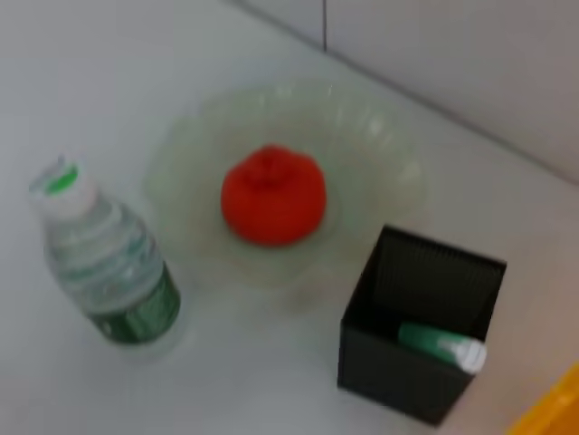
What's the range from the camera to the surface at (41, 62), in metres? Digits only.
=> 0.622
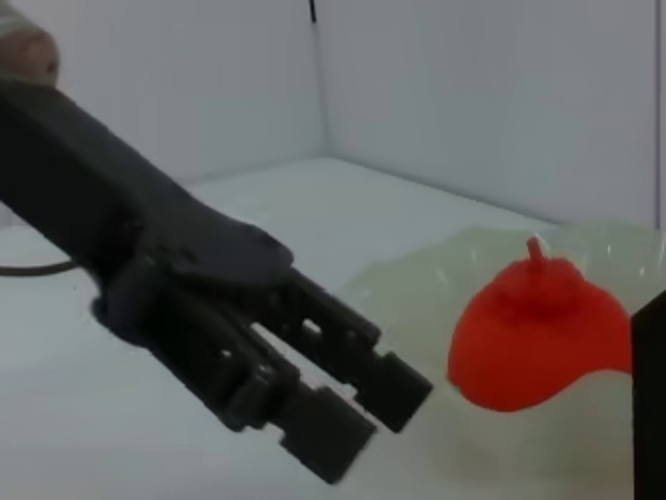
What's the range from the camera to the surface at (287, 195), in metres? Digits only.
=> 0.965
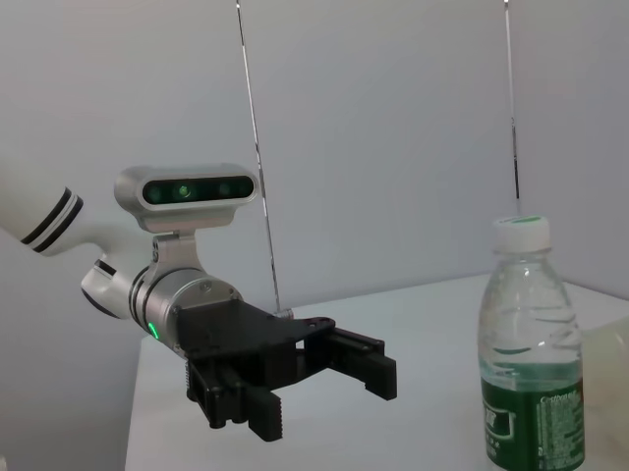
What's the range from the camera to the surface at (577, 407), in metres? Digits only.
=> 0.351
